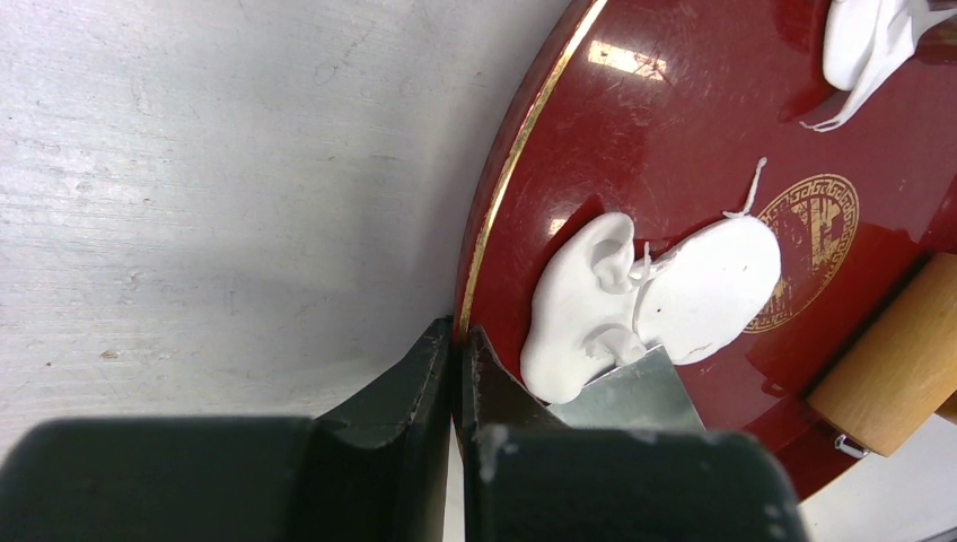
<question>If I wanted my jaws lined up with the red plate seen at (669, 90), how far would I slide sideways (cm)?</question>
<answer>5.9 centimeters to the right</answer>
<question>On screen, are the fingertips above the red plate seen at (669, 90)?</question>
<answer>no</answer>
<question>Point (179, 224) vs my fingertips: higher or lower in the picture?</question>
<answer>higher</answer>
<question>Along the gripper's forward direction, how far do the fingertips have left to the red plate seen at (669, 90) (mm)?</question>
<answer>46 millimeters</answer>
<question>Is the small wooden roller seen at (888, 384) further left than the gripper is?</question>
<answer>no</answer>
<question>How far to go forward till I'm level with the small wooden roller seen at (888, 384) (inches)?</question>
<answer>1.1 inches</answer>
